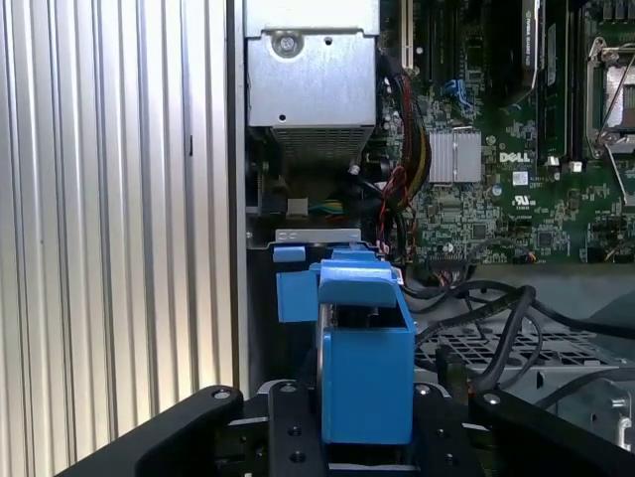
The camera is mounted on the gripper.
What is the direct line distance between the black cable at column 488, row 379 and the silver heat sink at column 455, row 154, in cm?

22.4

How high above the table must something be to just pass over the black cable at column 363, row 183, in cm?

8.1

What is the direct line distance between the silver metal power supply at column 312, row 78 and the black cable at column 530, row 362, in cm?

23.0

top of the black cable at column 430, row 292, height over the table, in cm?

2.0

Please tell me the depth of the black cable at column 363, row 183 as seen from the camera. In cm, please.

27.2

